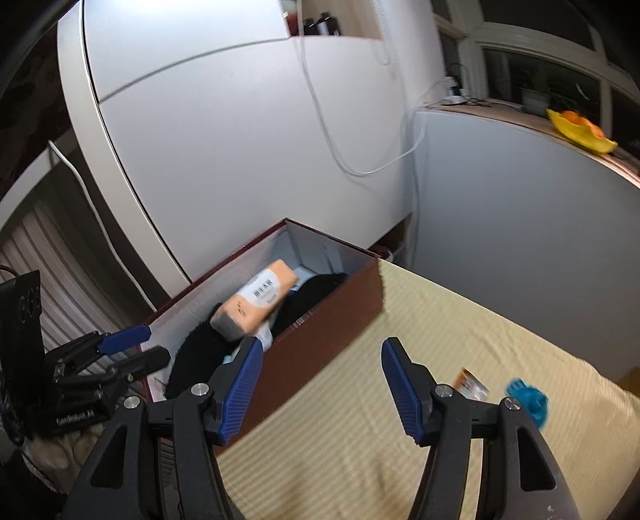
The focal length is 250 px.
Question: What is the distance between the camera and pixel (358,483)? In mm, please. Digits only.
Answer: 183

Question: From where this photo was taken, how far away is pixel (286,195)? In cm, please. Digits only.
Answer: 40.5

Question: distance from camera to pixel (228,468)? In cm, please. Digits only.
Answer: 21.4

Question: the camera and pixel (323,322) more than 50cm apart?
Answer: no

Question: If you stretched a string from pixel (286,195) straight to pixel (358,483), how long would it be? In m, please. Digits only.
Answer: 0.427

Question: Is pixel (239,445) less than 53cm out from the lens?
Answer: yes

